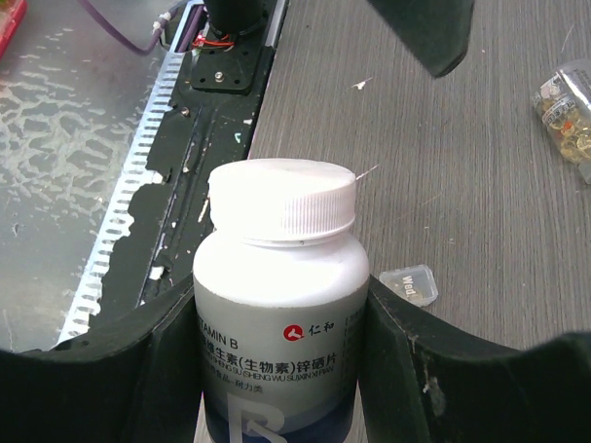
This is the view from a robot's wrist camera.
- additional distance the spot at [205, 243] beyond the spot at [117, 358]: 4.0 centimetres
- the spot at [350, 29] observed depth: 42.8 centimetres
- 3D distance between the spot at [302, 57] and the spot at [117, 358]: 41.2 centimetres
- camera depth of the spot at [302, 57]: 42.2 centimetres
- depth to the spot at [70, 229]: 37.3 centimetres
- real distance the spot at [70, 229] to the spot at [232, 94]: 21.6 centimetres
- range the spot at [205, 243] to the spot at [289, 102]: 32.3 centimetres
